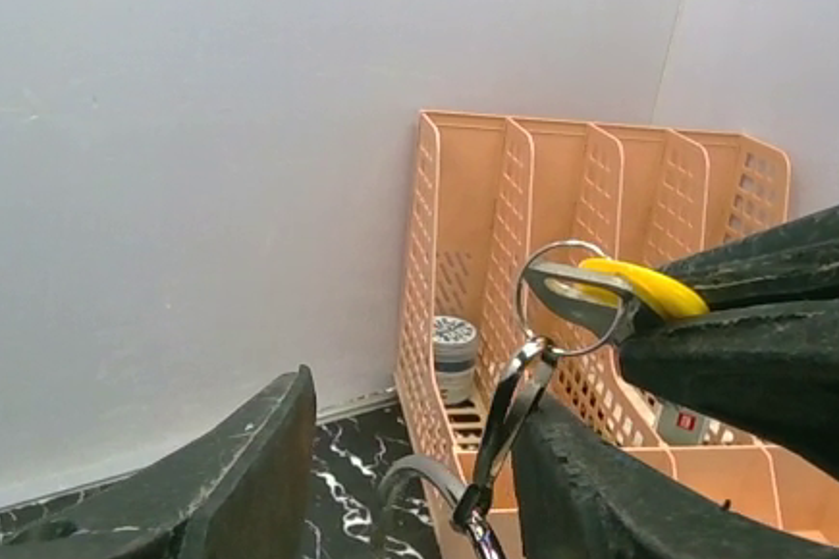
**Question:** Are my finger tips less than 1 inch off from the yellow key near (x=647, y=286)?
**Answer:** No.

